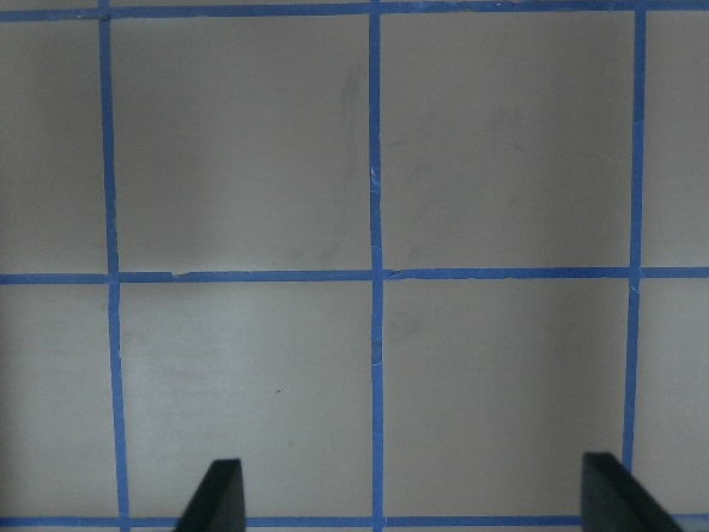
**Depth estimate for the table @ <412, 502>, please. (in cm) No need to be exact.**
54 centimeters

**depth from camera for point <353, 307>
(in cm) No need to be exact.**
52 centimeters

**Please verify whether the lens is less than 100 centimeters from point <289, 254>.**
yes

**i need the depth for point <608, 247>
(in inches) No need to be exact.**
20 inches

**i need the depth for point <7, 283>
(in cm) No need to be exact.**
53 centimeters

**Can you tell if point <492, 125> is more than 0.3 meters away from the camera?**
yes

